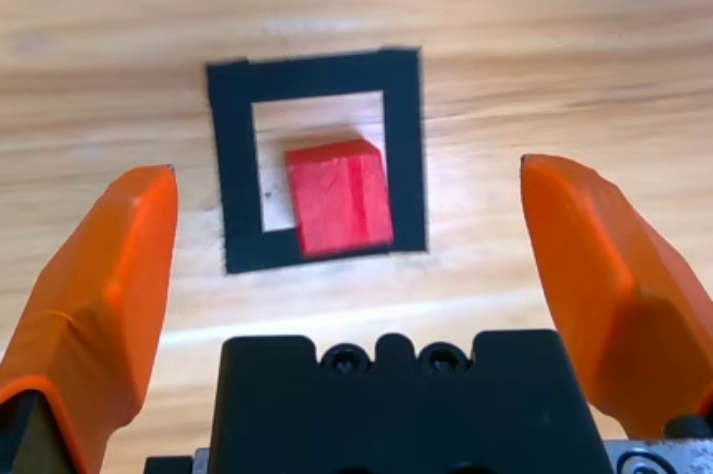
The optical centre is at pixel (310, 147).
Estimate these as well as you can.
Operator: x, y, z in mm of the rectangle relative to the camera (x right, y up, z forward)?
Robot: (46, -7, 321)
